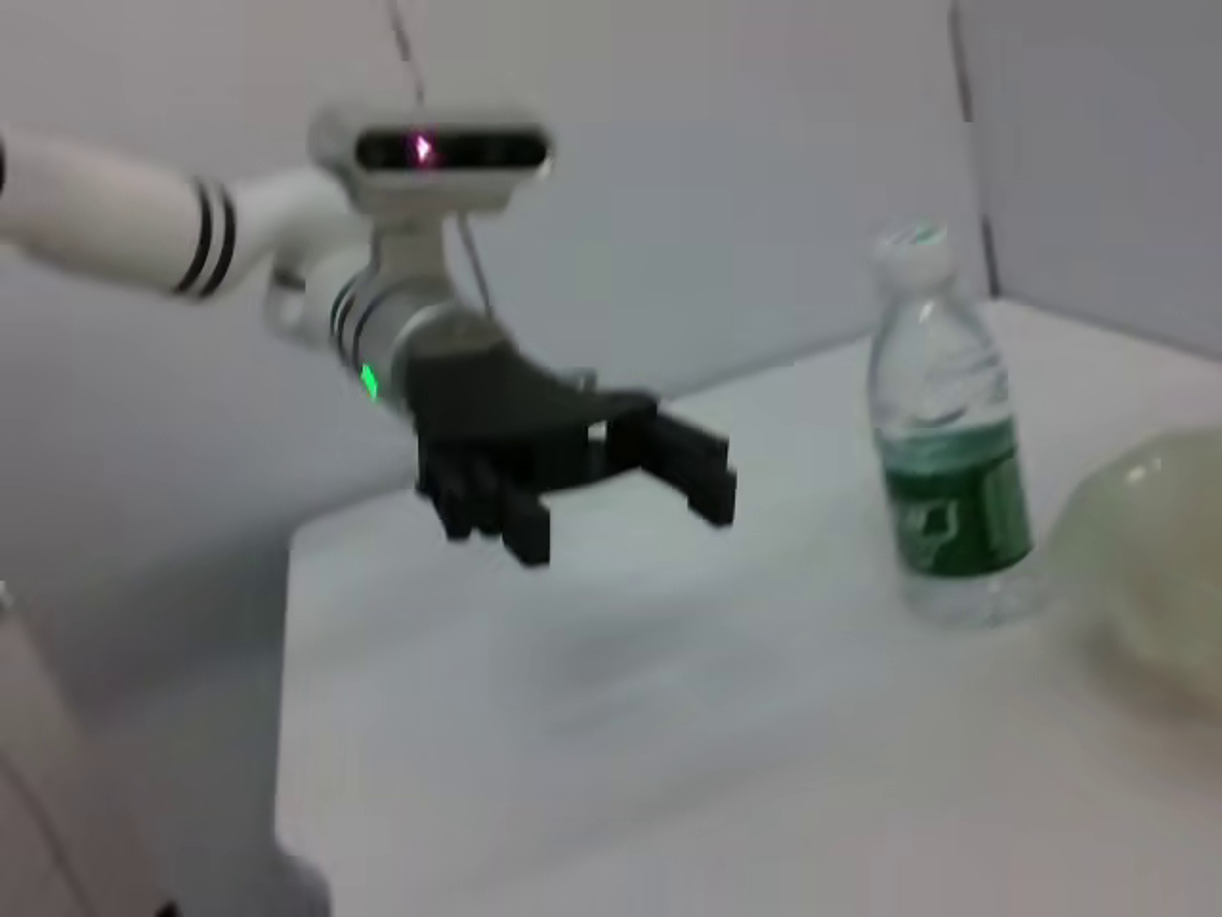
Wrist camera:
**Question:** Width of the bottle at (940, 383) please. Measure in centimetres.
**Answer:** about 5.8 centimetres

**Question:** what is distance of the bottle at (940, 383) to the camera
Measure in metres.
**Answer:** about 0.485 metres

